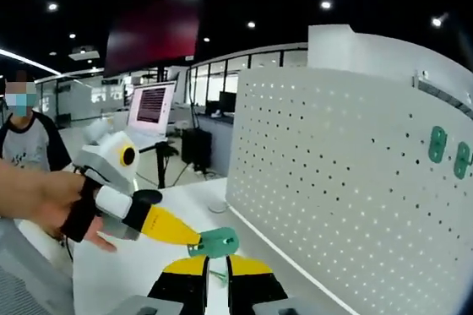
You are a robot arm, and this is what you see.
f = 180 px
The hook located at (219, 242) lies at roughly 5.6 in from the camera.
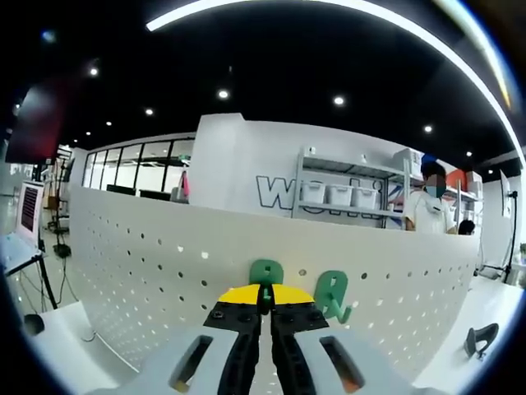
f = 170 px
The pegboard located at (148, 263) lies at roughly 5.5 in from the camera.
